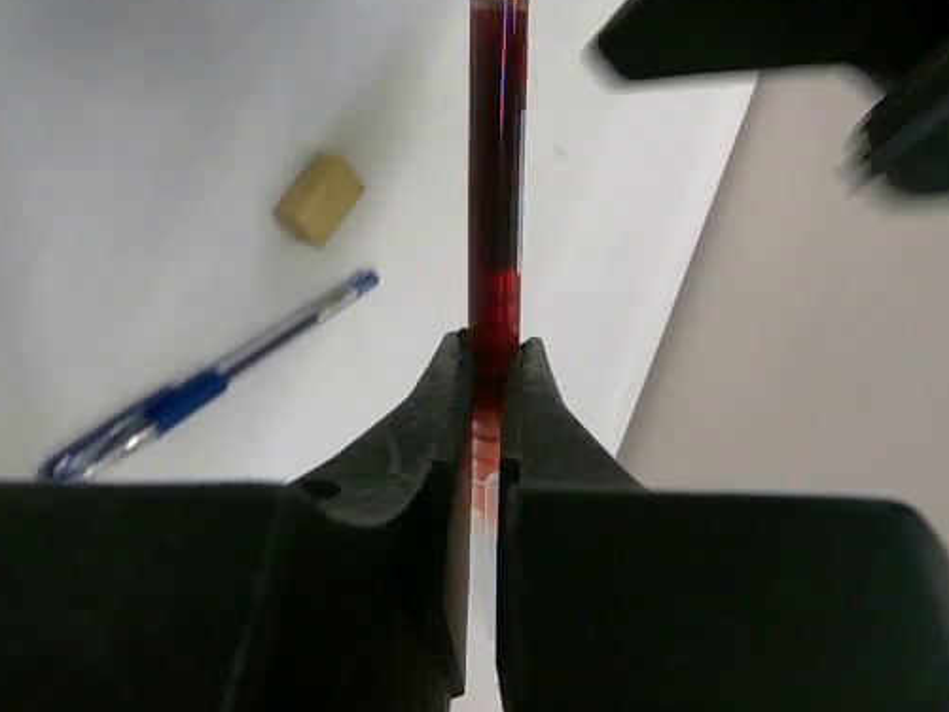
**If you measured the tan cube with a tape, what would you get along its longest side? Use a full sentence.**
The true length of the tan cube, not its pixel size, is 3.5 cm.

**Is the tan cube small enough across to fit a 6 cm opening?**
yes

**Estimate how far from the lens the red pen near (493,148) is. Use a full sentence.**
The distance from the camera to the red pen near (493,148) comes out to 12.7 cm.

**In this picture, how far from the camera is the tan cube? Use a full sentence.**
The depth of the tan cube is 28.5 cm.

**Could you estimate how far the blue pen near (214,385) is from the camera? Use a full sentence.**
From the viewpoint of this photo, the blue pen near (214,385) is 27.0 cm away.

